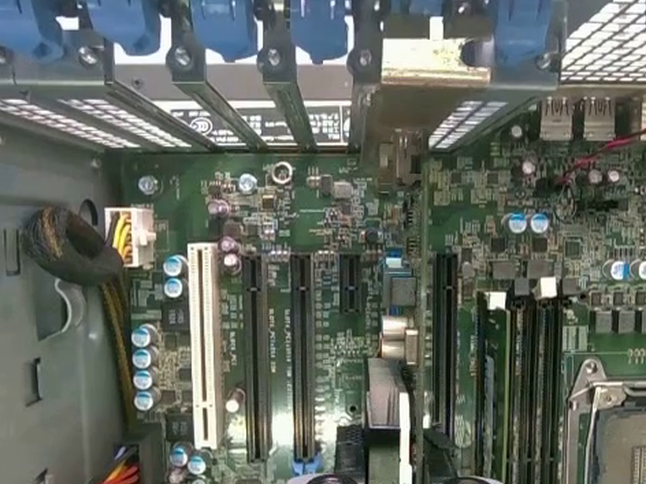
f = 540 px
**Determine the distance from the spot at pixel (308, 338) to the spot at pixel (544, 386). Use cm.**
About 10.7 centimetres apart.

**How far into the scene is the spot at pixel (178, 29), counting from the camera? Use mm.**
Its depth is about 123 millimetres.

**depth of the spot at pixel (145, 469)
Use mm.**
217 millimetres from the camera.

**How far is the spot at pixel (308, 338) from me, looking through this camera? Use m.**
The spot at pixel (308, 338) sits about 0.234 metres away.

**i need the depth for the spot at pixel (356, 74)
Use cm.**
Close to 12.4 centimetres.

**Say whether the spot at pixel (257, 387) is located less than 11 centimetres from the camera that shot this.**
No.

